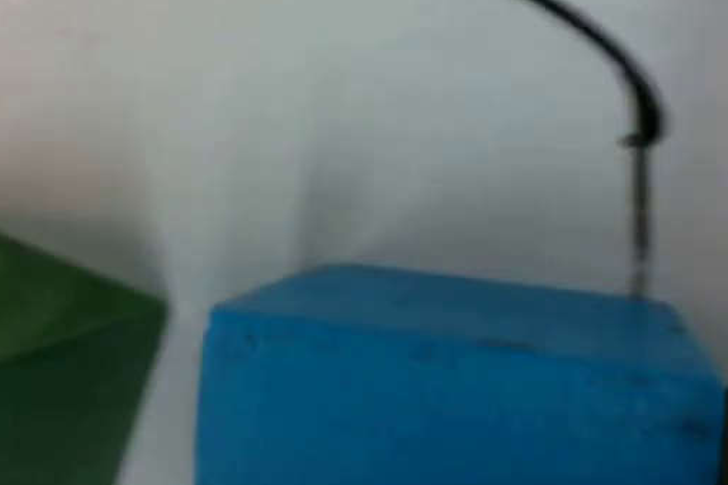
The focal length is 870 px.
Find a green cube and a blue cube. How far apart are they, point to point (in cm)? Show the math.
Green cube: at (26, 374), depth: about 11.1 cm
Blue cube: at (454, 402), depth: about 9.2 cm
Gap across the image: about 5.3 cm
Depth gap = 11.1 - 9.2 = 1.9 cm
Straight-line distance = sqrt(gap across the image^2 + depth gap^2) = sqrt(5.3^2 + 1.9^2) = 5.6 cm
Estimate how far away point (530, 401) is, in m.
0.091
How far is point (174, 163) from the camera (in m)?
0.142
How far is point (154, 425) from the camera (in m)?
0.144
